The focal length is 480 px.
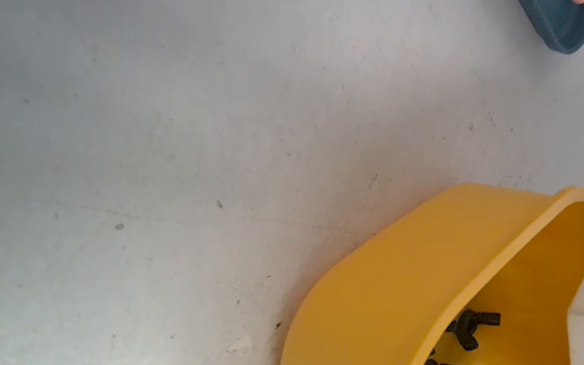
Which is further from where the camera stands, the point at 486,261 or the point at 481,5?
the point at 481,5

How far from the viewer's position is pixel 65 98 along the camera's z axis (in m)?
0.129

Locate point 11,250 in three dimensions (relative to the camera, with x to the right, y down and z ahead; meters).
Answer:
(-0.062, 0.016, 0.129)

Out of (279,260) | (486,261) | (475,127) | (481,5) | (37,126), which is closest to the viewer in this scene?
(37,126)

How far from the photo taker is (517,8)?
240 millimetres

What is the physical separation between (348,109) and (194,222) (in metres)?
0.067

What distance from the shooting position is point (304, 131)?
0.173 metres

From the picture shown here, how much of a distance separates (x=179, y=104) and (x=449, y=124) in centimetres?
13.2

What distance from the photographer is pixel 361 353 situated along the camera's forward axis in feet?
0.478

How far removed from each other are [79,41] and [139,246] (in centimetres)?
5.0

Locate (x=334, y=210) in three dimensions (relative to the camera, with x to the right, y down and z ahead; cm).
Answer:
(1.8, 1.1, 18.9)

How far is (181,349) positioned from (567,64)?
0.279m

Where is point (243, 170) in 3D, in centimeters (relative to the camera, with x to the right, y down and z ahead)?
(-1.3, -0.3, 16.1)

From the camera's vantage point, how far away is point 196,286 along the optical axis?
0.524 ft

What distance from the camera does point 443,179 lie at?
23.2cm

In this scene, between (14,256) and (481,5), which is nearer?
(14,256)

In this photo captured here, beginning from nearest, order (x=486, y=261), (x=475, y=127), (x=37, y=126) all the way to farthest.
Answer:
1. (x=37, y=126)
2. (x=486, y=261)
3. (x=475, y=127)

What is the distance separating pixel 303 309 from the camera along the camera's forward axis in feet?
0.585

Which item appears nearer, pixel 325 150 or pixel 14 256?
pixel 14 256

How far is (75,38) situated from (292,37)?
6.1cm

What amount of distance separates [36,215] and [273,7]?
0.082m

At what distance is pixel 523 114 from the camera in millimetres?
271

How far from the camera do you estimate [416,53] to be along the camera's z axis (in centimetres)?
19.9
